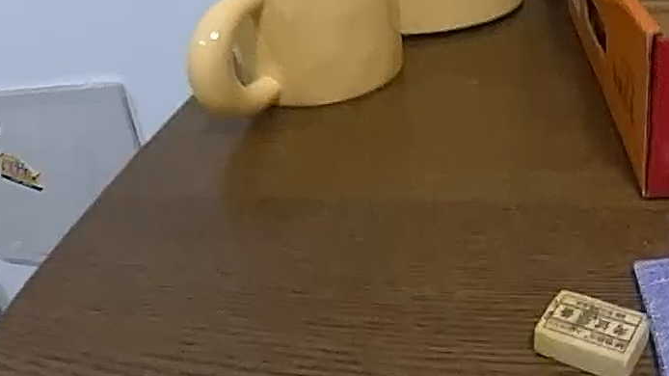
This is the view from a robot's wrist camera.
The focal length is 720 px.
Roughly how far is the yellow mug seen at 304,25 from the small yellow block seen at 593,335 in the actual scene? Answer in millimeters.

229 millimeters

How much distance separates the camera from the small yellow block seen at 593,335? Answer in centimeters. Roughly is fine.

21 centimeters

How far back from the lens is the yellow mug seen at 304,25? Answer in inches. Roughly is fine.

14 inches

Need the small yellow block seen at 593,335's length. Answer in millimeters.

34 millimeters

